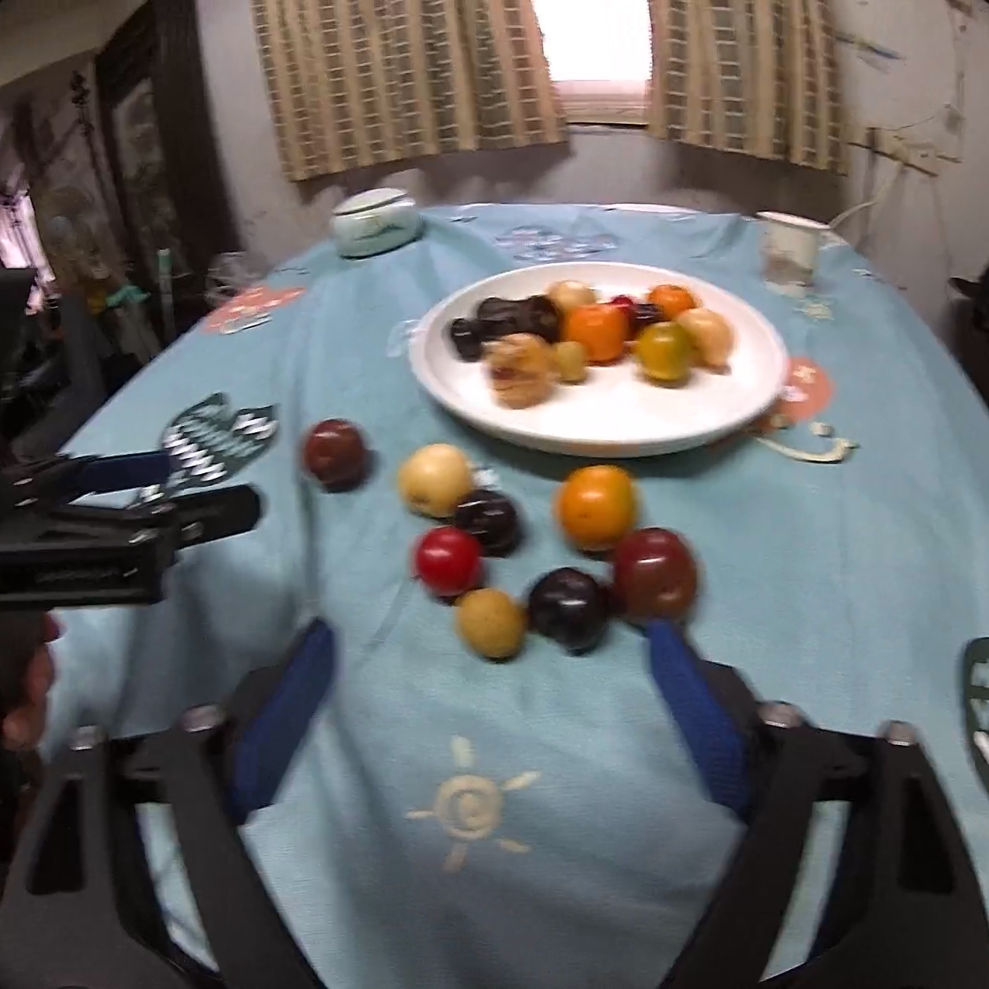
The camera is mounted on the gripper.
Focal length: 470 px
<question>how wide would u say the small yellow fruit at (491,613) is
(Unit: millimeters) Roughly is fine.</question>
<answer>The small yellow fruit at (491,613): about 30 millimeters.</answer>
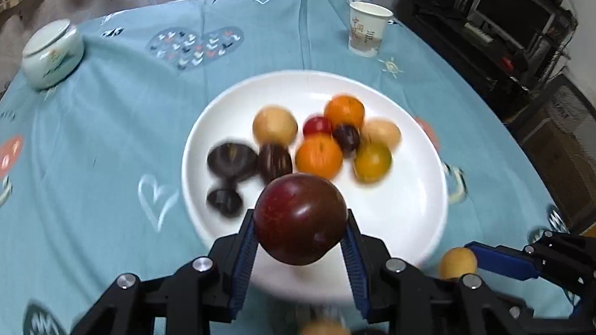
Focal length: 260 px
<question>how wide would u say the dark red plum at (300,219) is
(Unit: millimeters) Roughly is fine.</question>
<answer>The dark red plum at (300,219): about 39 millimeters.</answer>
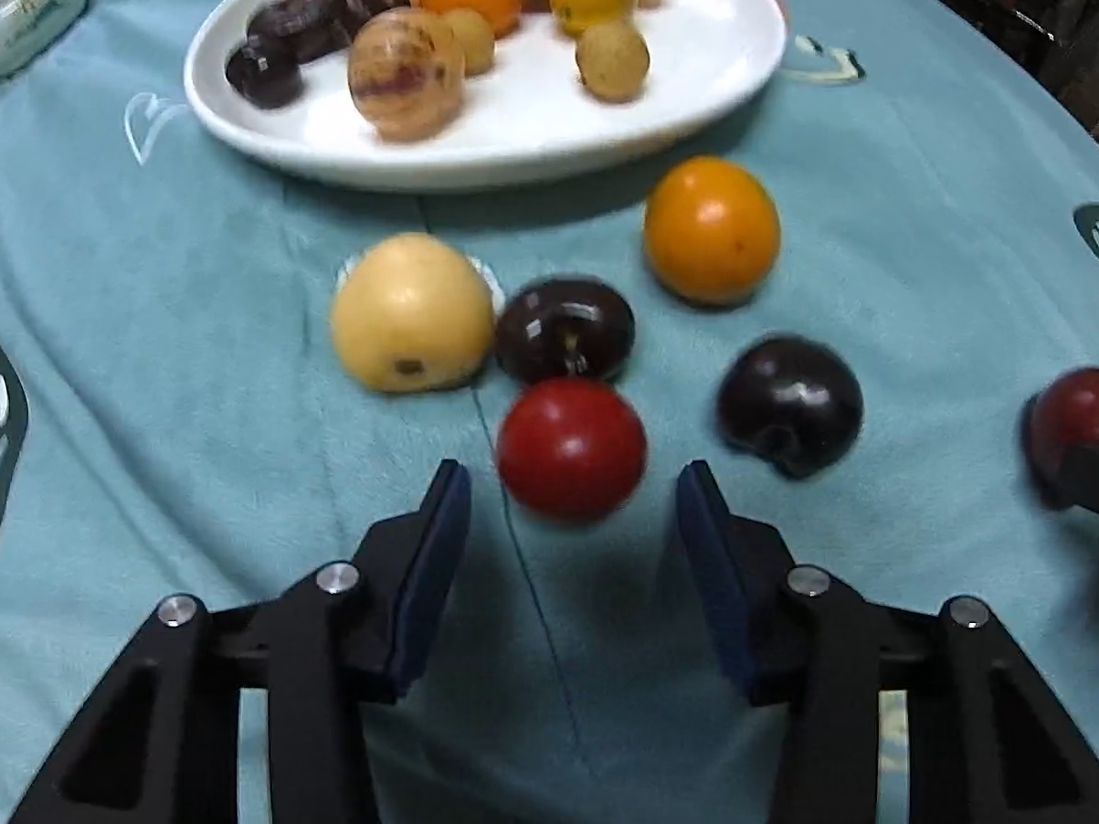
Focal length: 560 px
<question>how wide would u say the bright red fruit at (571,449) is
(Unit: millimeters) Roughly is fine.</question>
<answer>The bright red fruit at (571,449): about 29 millimeters.</answer>
